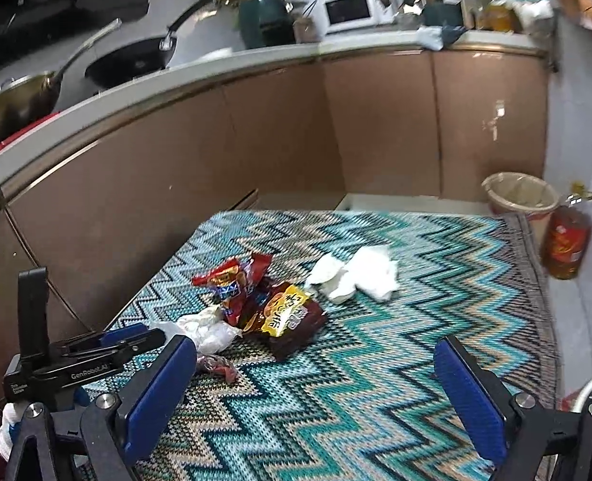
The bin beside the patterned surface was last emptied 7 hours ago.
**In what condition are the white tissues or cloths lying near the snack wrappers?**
Crumpled

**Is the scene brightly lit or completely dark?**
Brightly lit

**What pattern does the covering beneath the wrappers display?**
A multicoloured zigzag pattern

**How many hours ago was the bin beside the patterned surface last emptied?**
The bin was last emptied 7 hours ago.

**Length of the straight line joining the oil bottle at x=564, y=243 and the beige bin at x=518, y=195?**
257 millimetres

